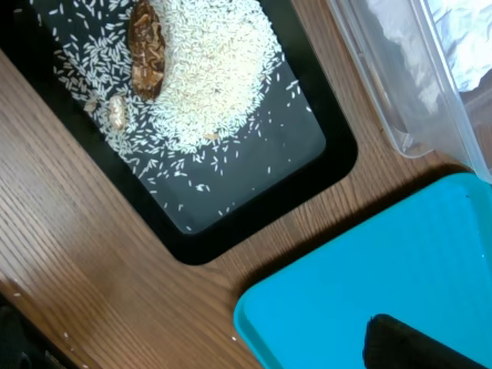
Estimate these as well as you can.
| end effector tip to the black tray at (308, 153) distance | 27.7 cm. |
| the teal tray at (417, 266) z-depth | 41.0 cm. |
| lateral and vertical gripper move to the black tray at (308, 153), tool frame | Right: 10.7 cm; down: 3.7 cm. |
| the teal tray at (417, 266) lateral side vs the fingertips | Right. |
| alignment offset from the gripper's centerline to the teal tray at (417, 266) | Right: 25.4 cm; down: 17.6 cm. |
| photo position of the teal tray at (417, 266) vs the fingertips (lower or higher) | Higher. |
